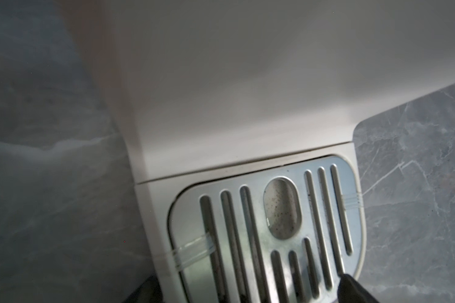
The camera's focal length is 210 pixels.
[request] What two moves in the plane at right angles to the fingers would put the TCP in line with the drip tray at <240, 209>? Answer in a sentence.
[reply] Move the gripper 0.5 centimetres to the left and 3.3 centimetres up.
[request] Robot, how far forward along the tool axis is the drip tray at <240, 209> from your fingertips? Tell me briefly.
[reply] Roughly 1.1 centimetres ahead of the tips.
